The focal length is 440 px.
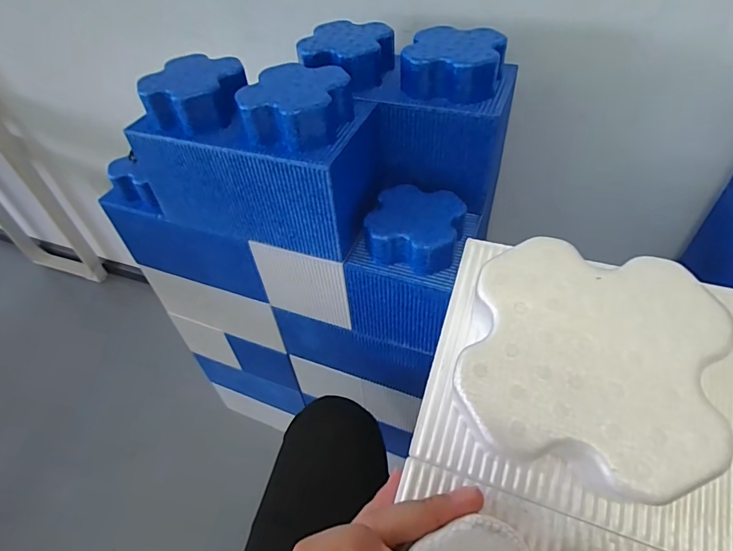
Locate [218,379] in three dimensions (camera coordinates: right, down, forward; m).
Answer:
(-0.374, 0.260, 1.085)

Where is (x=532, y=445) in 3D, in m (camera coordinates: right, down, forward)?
(0.076, 0.078, 0.206)

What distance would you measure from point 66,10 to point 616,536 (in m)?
1.866

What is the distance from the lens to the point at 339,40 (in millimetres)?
574

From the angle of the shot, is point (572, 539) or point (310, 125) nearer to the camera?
point (572, 539)

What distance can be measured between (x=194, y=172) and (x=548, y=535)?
20.76 inches

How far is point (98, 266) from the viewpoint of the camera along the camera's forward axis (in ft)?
5.361

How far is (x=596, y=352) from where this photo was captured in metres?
0.217

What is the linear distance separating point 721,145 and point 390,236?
50.8 centimetres

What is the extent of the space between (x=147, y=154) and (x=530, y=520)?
0.587m

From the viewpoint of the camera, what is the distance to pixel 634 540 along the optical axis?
22.5 centimetres

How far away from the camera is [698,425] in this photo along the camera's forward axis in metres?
0.198

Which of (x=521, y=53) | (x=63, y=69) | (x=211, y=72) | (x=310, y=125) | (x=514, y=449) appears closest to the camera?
(x=514, y=449)

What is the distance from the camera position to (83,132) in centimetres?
143.7

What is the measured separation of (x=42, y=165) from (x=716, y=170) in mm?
1698

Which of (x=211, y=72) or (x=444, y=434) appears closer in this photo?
(x=444, y=434)

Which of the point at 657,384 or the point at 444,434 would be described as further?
the point at 444,434

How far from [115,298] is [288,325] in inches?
55.52

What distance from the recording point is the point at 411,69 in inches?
20.85

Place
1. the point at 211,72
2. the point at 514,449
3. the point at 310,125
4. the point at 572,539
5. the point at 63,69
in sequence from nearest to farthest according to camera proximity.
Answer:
the point at 514,449 < the point at 572,539 < the point at 310,125 < the point at 211,72 < the point at 63,69

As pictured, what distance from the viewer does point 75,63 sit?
1375 millimetres

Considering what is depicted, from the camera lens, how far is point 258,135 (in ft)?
1.620

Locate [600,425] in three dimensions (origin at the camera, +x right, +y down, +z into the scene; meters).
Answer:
(0.106, 0.068, 0.205)
